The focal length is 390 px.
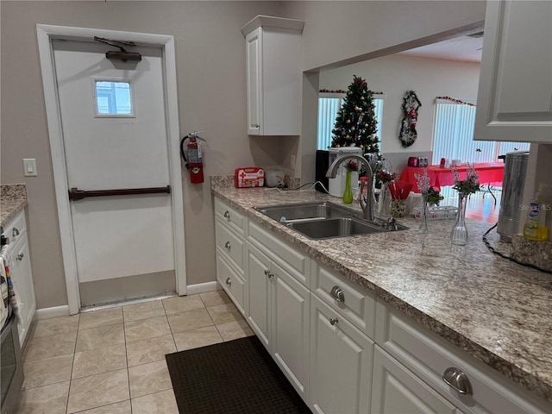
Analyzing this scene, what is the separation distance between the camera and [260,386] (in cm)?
220

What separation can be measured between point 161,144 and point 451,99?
221 inches

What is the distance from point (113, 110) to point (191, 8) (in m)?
0.99

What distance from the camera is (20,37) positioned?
258 centimetres

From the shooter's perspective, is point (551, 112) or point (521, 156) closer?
point (551, 112)

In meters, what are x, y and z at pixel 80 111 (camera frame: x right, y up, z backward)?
(-1.44, 0.70, -2.85)

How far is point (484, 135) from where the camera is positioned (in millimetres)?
1304

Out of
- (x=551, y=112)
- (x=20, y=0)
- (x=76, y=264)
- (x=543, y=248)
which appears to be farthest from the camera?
(x=76, y=264)

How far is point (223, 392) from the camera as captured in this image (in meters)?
2.16

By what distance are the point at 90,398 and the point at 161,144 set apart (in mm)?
1847

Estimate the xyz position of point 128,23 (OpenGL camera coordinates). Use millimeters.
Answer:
(-1083, 1342, -2826)

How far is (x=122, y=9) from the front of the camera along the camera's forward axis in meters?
2.79

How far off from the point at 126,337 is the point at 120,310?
1.48 feet

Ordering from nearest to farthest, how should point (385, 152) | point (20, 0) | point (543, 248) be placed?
point (543, 248)
point (20, 0)
point (385, 152)

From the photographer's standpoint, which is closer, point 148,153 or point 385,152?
point 148,153

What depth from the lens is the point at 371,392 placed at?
135 cm

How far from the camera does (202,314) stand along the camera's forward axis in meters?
3.05

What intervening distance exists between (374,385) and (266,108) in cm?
219

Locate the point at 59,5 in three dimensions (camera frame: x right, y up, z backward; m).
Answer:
(-1.47, 1.37, -2.63)

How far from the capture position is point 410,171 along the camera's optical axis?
6.21 meters

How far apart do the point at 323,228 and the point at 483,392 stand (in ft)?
4.78

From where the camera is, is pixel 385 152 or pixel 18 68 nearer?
pixel 18 68

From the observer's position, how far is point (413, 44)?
196 cm
